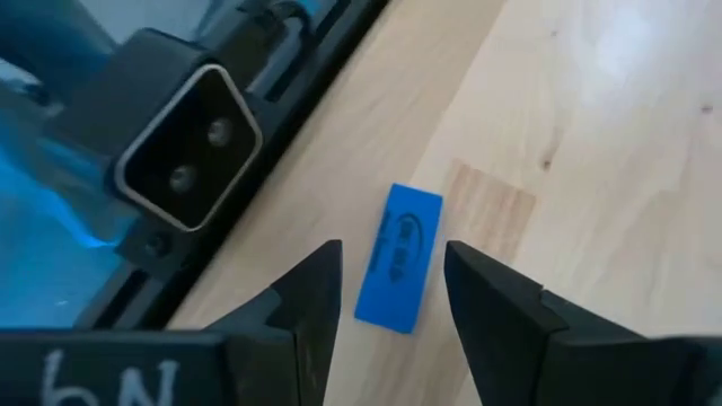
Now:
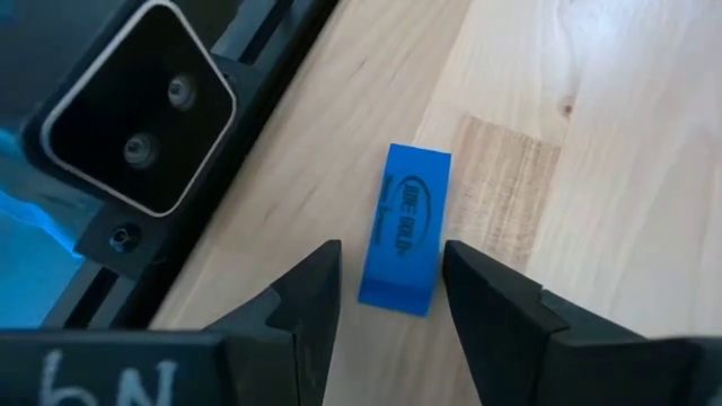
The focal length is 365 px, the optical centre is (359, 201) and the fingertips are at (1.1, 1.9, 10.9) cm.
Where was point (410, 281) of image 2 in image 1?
[399, 303]
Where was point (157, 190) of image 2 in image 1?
[190, 208]
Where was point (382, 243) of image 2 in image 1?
[378, 269]
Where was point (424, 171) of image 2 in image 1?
[419, 210]
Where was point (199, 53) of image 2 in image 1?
[235, 103]
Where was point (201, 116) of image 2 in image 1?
[231, 149]
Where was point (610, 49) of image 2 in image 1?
[590, 115]
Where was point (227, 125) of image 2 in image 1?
[251, 156]
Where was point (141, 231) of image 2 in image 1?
[172, 240]
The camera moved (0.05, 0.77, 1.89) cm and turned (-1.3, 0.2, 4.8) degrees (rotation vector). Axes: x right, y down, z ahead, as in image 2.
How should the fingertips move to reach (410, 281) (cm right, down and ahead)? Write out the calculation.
Match in image 1: (399, 303)
Lens distortion: small
With the camera's turn undone = (399, 303) rotated by (1.3, -0.2, -4.8) degrees = (405, 290)
Shift in y = 290 − 281 = 9 px, too small to triangulate
Depth by eye ≈ 10.1 cm
Right of the camera = (x − centre x) × depth / focal length = (410 − 359) × 10.1 / 365 = 1.4 cm
Down from the camera = (y − centre y) × depth / focal length = (281 − 201) × 10.1 / 365 = 2.2 cm
Offset = (right, down, depth) − fingertips = (1.4, 2.2, 10.1) − (1.1, 1.9, 10.9) = (0.3, 0.3, -0.8) cm
Would closing now pinch that exact spot? yes
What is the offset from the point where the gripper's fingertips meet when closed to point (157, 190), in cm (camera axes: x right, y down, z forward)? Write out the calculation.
Match in image 1: (190, 208)
Lens distortion: small
With the camera's turn undone = (190, 208) rotated by (1.3, -0.2, -4.8) degrees = (189, 214)
Shift in x = 189 − 157 = 32 px
Pixels from centre = 189 − 359 = -170 px
Depth = (focal length × move right − pixels from centre × move ahead) / shift = (365 × 0.05 − (-170) × 1.89) / 32 = (18.25 − (-321.3)) / 32 = 339.55 / 32 = 10.6 cm
Right of the camera = (x − centre x) × depth / focal length = (157 − 359) × 10.6 / 365 = -5.9 cm
Down from the camera = (y − centre y) × depth / focal length = (190 − 201) × 10.6 / 365 = -0.3 cm
Offset = (right, down, depth) − fingertips = (-5.9, -0.3, 10.6) − (1.1, 1.9, 10.9) = (-7.0, -2.2, -0.3) cm
Would closing now pinch that exact spot? no
